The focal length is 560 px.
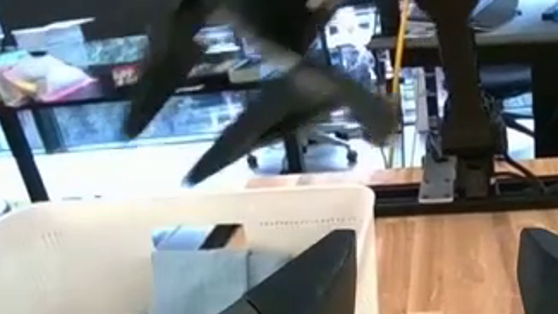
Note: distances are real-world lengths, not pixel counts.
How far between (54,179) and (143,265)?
332.6 cm

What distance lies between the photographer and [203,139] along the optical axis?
11.956 ft

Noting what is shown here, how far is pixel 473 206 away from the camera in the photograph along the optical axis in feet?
2.523

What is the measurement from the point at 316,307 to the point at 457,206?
0.749 metres

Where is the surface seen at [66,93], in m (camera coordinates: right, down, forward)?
(-0.804, -0.245, 2.310)

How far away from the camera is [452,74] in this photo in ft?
2.121

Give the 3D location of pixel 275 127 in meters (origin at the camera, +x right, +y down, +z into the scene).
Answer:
(-0.001, -0.016, 0.308)

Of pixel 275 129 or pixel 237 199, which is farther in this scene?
pixel 237 199

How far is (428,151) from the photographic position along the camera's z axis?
0.921 m

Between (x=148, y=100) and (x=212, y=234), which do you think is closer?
(x=148, y=100)

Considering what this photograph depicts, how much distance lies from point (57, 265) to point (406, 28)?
34.51 inches

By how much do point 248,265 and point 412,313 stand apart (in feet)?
0.787

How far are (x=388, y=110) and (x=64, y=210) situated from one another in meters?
0.321

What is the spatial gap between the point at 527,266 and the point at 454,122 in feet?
2.106

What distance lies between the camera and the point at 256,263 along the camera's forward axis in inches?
18.00

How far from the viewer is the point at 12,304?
0.469 metres

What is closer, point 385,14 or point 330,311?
point 330,311

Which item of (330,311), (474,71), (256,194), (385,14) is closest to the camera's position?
(330,311)

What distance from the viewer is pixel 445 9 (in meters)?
0.572

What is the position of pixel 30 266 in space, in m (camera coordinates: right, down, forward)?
(-0.198, 0.089, 0.489)

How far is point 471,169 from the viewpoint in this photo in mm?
777

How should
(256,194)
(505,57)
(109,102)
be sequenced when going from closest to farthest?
(256,194)
(505,57)
(109,102)

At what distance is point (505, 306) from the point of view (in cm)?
57.0
